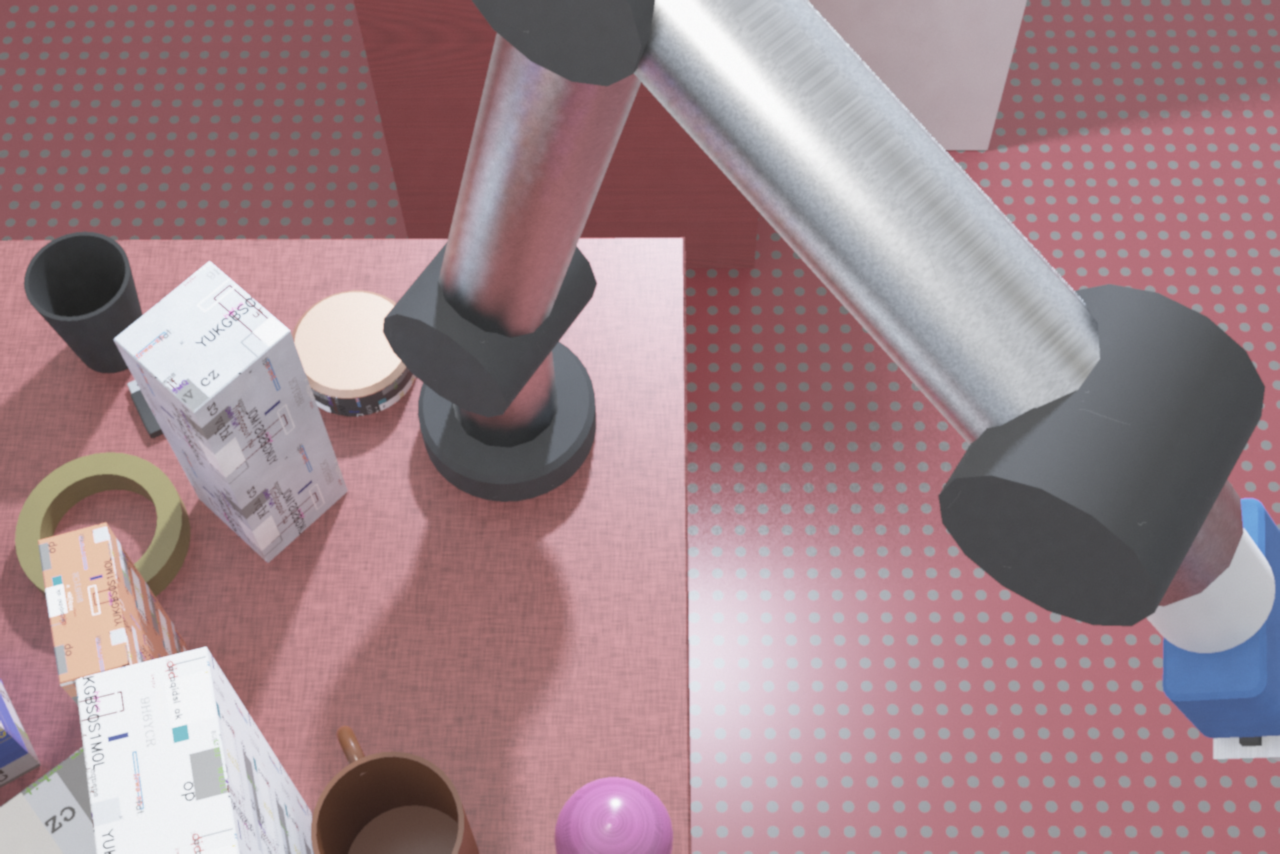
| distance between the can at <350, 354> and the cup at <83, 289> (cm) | 19.5 |
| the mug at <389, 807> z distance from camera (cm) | 108.5 |
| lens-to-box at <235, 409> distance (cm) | 101.9 |
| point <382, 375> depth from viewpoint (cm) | 119.7 |
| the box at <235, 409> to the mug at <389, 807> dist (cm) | 26.2 |
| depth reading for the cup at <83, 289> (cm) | 123.0 |
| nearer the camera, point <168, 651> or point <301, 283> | point <168, 651> |
